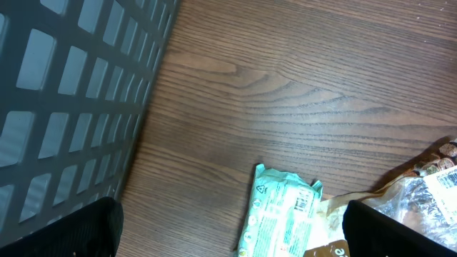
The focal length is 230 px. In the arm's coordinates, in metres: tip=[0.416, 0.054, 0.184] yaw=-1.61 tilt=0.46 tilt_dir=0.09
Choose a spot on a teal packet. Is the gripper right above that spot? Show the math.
Teal packet: at (284, 200)
Going straight down, the gripper lands at: (238, 157)
Offset right in the image ≈ 0.053 m
Offset up in the image ≈ -0.045 m
Image right, in the arm's axes = (cos(yaw), sin(yaw)) = (cos(-1.61), sin(-1.61)) = (-0.039, -0.999)
Image up, in the arm's axes = (-sin(yaw), cos(yaw)) = (0.999, -0.039)
Move = offset right × image right + offset up × image up = 0.053 × (-0.039, -0.999) + (-0.045) × (0.999, -0.039) = (-0.047, -0.051) m
New position = tip + move = (0.416, 0.054) + (-0.047, -0.051) = (0.369, 0.003) m
Length of the move = √((-0.047)² + (-0.051)²) = 0.069 m
Lined up (within 0.02 m)? 0.069 ≥ 0.02, so no
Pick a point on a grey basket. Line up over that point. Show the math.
Grey basket: at (83, 46)
Going straight down, the gripper lands at: (238, 157)
Offset right in the image ≈ -0.084 m
Offset up in the image ≈ 0.079 m
Image right, in the arm's axes = (cos(yaw), sin(yaw)) = (cos(-1.61), sin(-1.61)) = (-0.039, -0.999)
Image up, in the arm's axes = (-sin(yaw), cos(yaw)) = (0.999, -0.039)
Move = offset right × image right + offset up × image up = -0.084 × (-0.039, -0.999) + 0.079 × (0.999, -0.039) = (0.082, 0.081) m
New position = tip + move = (0.416, 0.054) + (0.082, 0.081) = (0.498, 0.135) m
Length of the move = √(0.082² + 0.081²) = 0.115 m
Already lined up (within 0.02 m)? 0.115 ≥ 0.02, so no
